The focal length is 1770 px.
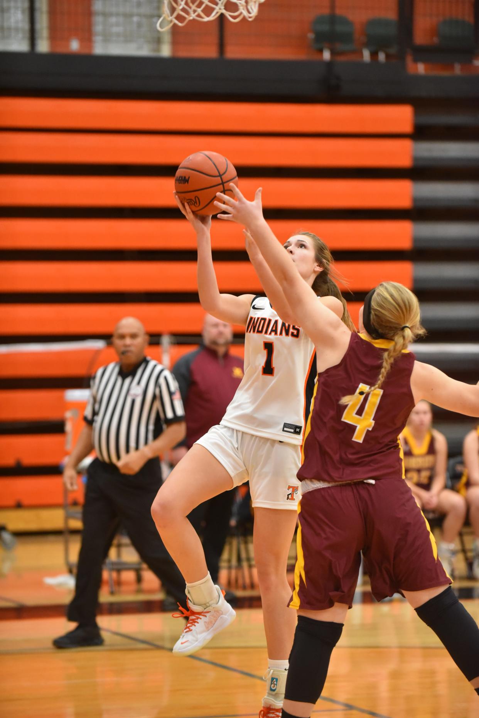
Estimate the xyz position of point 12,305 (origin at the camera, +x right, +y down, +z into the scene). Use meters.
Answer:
(-2.42, -0.57, 18.89)

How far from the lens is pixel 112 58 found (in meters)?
18.6

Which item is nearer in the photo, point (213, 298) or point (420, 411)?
point (213, 298)

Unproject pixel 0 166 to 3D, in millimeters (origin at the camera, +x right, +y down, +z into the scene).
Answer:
(-2555, -2057, 18984)

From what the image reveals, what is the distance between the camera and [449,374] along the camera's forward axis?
20109 mm

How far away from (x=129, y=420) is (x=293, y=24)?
9.87 metres

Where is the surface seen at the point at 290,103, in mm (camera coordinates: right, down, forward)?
(570, -2854, 19781)

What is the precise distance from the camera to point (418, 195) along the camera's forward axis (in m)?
20.3

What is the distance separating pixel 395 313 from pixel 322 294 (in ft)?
4.80

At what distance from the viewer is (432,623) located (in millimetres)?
5687

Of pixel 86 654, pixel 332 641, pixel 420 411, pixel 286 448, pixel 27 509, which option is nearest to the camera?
pixel 332 641

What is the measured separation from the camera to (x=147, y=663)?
9133 mm

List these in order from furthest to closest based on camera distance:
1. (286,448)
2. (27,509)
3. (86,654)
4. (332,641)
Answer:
(27,509) → (86,654) → (286,448) → (332,641)

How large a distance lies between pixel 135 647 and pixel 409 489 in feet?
14.0

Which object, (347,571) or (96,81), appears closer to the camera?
(347,571)

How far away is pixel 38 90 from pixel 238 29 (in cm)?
231

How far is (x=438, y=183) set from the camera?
804 inches

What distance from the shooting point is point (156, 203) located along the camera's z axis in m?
19.2

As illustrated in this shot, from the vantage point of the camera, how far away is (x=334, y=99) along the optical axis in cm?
1981

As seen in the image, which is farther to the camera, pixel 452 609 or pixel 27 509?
pixel 27 509

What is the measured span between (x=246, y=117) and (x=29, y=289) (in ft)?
10.0

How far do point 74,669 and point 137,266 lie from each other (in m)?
10.7

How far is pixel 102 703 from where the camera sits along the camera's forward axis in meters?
7.71
